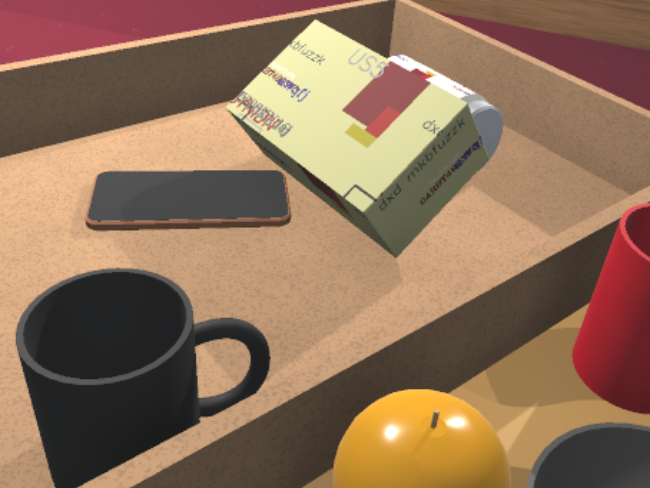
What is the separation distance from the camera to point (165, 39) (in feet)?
2.073

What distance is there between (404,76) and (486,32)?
46.1 cm

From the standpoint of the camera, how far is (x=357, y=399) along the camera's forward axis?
35.8cm

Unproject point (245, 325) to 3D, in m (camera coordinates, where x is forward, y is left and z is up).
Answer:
(0.348, 0.038, -0.039)

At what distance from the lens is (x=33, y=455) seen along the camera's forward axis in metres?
0.375

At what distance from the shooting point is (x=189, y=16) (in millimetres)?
885

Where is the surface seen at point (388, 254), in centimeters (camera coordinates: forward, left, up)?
(52.5, -4.7, -0.7)

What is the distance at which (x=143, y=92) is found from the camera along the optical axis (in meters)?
0.642

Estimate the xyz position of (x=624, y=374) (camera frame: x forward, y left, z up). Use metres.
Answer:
(0.407, -0.174, -0.076)

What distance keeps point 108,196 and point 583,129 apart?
0.408 meters

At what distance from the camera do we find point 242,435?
0.311 meters

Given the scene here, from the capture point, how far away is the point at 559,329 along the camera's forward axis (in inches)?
18.60

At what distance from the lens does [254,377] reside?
368 millimetres

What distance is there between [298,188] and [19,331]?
30.3 cm

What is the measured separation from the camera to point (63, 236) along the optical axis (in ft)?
1.702
